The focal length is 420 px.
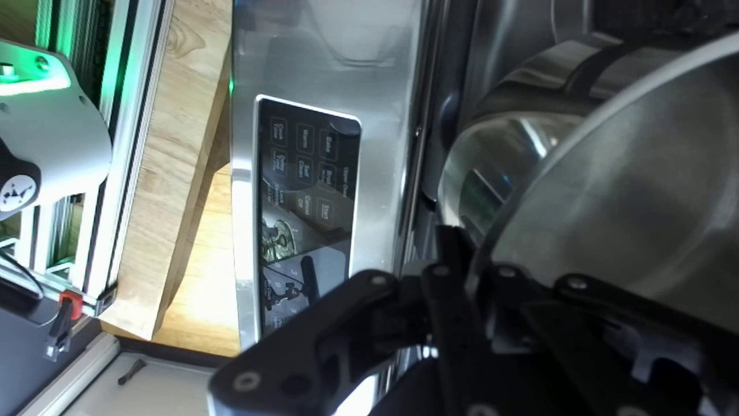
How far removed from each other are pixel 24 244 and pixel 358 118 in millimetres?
535

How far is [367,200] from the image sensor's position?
0.278 m

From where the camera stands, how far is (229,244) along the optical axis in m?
1.449

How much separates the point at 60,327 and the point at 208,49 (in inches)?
16.82

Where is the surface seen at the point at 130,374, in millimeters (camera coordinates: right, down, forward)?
(-932, 632, 1624)

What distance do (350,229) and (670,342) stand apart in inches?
8.43

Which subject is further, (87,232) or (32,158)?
(87,232)

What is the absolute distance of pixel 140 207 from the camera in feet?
1.791

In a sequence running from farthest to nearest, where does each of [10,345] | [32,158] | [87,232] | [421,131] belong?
[10,345] → [87,232] → [32,158] → [421,131]

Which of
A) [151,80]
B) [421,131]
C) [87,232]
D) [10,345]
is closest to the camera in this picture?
[421,131]

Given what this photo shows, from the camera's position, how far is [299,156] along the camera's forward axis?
0.294 meters

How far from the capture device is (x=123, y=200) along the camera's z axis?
524mm

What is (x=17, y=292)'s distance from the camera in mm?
612

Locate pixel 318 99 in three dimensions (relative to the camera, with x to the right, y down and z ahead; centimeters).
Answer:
(-3.5, -7.0, 26.8)

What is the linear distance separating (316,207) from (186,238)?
1.264ft

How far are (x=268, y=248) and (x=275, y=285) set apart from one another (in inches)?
1.32

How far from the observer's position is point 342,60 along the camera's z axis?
0.829 ft

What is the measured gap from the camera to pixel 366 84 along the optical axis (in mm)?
251

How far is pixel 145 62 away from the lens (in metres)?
0.449

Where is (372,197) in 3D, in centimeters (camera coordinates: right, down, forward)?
(-0.1, -0.8, 27.6)

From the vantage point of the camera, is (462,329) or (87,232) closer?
(462,329)

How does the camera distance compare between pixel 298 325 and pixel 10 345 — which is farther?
pixel 10 345

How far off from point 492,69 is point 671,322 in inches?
6.35
